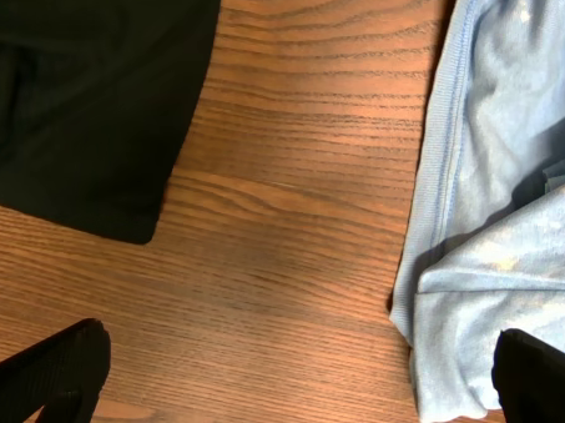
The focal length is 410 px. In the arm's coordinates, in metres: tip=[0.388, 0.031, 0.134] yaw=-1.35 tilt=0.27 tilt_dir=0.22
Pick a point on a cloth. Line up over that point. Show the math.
Cloth: pixel (556, 256)
Spot straight below the gripper: (302, 211)
Gap right in the picture ≈ 0.131 m
Gap up in the picture ≈ -0.015 m
Picture right, in the arm's axes = (cos(yaw), sin(yaw)) = (cos(-1.35), sin(-1.35)) = (0.219, -0.976)
Picture up, in the arm's axes = (-sin(yaw), cos(yaw)) = (0.976, 0.219)
Move = gap right · picture right + gap up · picture up = 0.131 · (0.219, -0.976) + (-0.015) · (0.976, 0.219) = (0.014, -0.131) m
New position = tip + move = (0.388, 0.031) + (0.014, -0.131) = (0.402, -0.100) m
Distance to move = √(0.014² + (-0.131)²) = 0.132 m
Lined up before moving (within 0.02 m)? 0.132 ≥ 0.02, so no
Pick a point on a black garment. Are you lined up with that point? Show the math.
Black garment: pixel (57, 59)
Spot straight below the gripper: (302, 211)
Gap right in the picture ≈ -0.127 m
Gap up in the picture ≈ 0.082 m
Picture right, in the arm's axes = (cos(yaw), sin(yaw)) = (cos(-1.35), sin(-1.35)) = (0.219, -0.976)
Picture up, in the arm's axes = (-sin(yaw), cos(yaw)) = (0.976, 0.219)
Move = gap right · picture right + gap up · picture up = -0.127 · (0.219, -0.976) + 0.082 · (0.976, 0.219) = (0.052, 0.142) m
New position = tip + move = (0.388, 0.031) + (0.052, 0.142) = (0.440, 0.173) m
Distance to move = √(0.052² + 0.142²) = 0.151 m
Lined up (within 0.02 m)? 0.151 ≥ 0.02, so no
